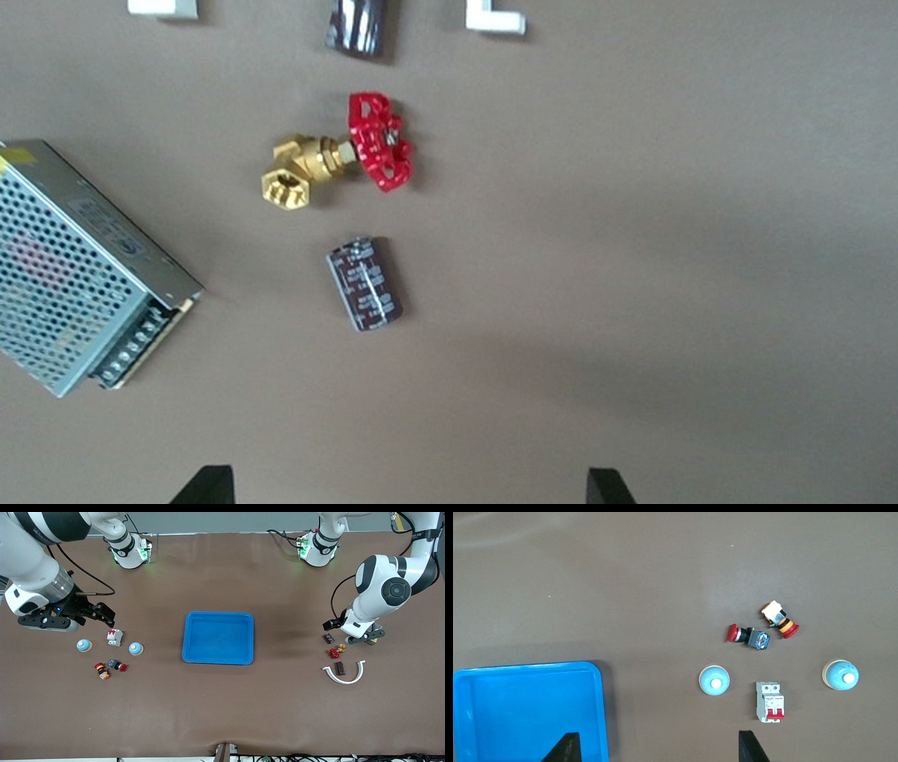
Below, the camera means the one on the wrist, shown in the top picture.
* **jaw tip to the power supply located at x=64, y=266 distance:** 27.4 cm
